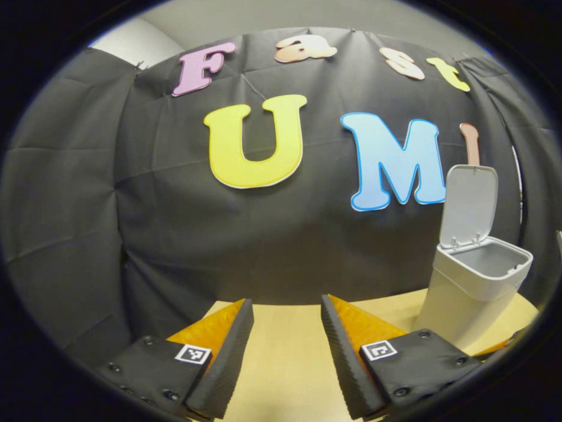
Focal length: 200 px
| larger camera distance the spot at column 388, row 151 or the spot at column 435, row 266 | The spot at column 388, row 151 |
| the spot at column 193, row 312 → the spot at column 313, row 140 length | 904 mm |
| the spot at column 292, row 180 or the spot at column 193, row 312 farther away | The spot at column 193, row 312 |
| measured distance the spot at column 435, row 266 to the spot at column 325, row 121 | 542 mm |
